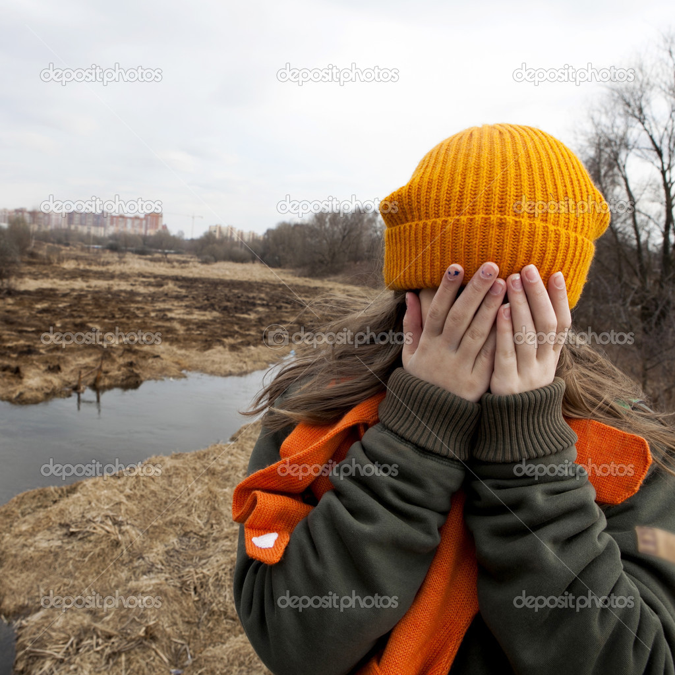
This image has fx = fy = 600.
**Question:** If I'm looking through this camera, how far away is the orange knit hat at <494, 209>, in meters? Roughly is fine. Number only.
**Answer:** 0.59

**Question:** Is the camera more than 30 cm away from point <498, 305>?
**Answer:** Yes

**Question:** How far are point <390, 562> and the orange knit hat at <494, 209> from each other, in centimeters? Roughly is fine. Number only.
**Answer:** 35

